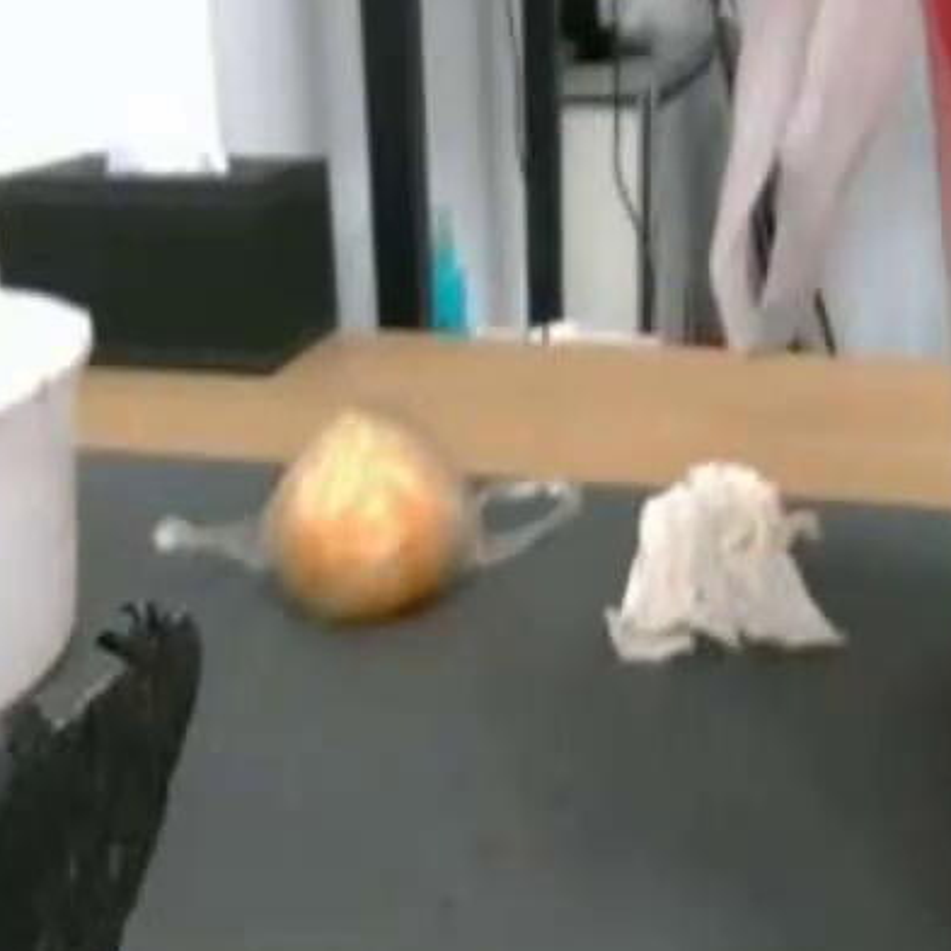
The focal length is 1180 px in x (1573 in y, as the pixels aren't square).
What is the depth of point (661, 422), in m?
0.725
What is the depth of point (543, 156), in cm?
153.8
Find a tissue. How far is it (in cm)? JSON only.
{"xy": [717, 574], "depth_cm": 51.9}
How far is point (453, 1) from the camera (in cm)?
142.5
